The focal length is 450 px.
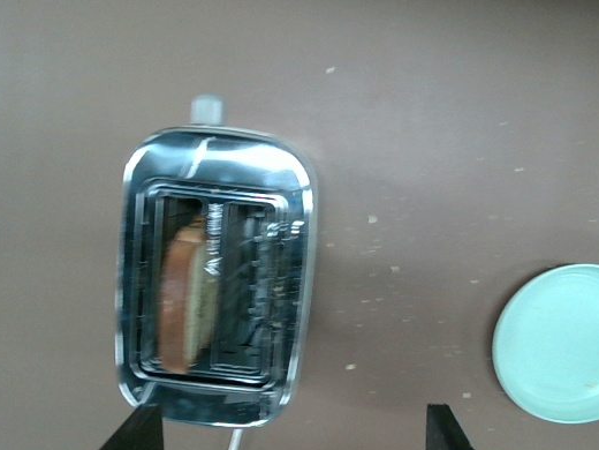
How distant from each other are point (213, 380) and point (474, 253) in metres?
0.335

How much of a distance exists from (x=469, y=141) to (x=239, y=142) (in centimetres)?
29.7

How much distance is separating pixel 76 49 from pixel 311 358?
0.454 metres

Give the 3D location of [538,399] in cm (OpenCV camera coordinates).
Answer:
(29.7, 21.7, 52.7)

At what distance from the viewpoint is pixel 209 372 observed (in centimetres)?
36.8

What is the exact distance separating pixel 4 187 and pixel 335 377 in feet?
1.512

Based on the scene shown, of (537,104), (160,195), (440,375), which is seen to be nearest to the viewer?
(160,195)

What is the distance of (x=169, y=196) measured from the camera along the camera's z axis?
1.168ft

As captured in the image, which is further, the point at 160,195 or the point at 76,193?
the point at 76,193

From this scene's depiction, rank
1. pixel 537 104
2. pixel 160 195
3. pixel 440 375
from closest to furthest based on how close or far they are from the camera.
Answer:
1. pixel 160 195
2. pixel 537 104
3. pixel 440 375

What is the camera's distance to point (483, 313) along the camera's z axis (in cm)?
53.0

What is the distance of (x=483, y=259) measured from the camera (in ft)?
1.720

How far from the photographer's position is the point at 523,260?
52.2cm

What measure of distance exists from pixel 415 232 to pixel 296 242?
8.77 inches

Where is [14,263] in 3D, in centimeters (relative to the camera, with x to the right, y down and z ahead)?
(-34.6, 4.8, 55.7)

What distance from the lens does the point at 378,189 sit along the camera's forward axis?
0.524 metres

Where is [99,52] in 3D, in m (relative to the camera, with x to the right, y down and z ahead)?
(-0.227, -0.196, 0.529)

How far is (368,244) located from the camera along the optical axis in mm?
530

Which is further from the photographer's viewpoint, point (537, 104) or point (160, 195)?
point (537, 104)

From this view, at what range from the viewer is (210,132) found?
35.0 centimetres

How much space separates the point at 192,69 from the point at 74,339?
0.359 meters

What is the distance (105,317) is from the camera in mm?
557

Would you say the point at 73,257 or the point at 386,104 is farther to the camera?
the point at 73,257
